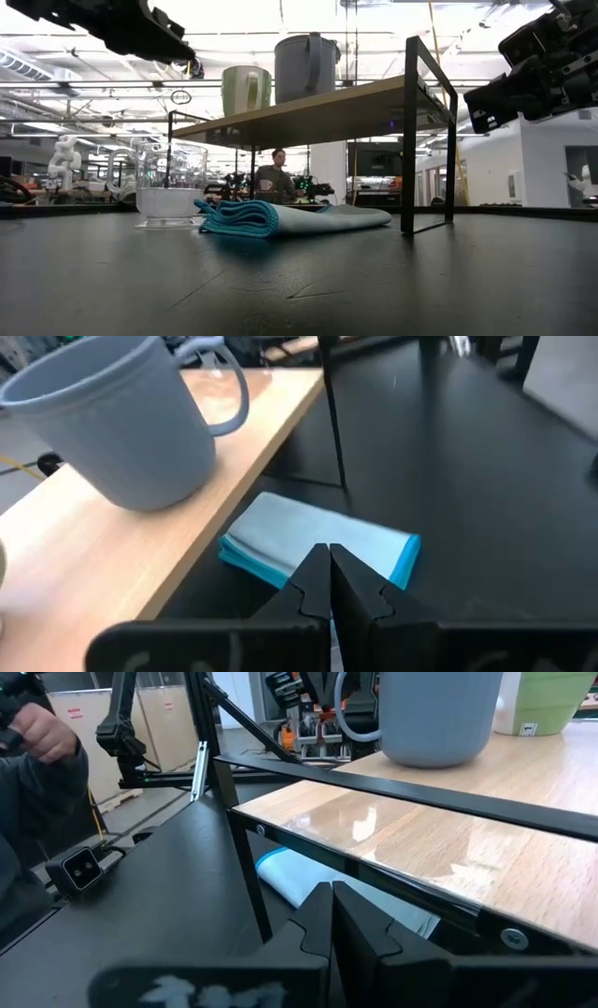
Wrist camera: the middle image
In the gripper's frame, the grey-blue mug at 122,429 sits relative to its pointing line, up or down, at 4.0 centimeters up.
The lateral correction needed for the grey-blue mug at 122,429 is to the left.
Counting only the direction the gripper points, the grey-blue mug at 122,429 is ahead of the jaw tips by 6.4 centimeters.
